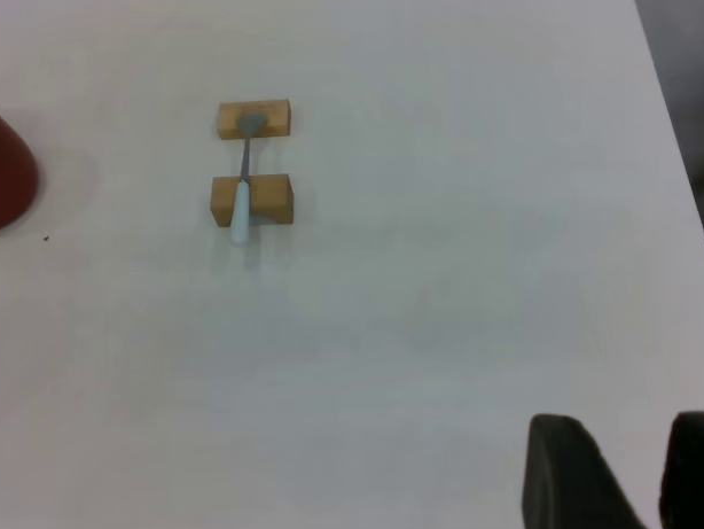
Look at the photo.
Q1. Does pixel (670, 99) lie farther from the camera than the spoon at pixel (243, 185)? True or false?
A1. true

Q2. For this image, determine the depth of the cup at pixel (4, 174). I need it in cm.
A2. 54 cm

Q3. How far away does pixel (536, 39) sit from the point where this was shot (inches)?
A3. 25 in

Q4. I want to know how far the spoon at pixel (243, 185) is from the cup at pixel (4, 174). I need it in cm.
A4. 19 cm

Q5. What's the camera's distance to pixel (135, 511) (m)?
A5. 0.46 m

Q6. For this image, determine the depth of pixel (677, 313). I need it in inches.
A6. 20 in

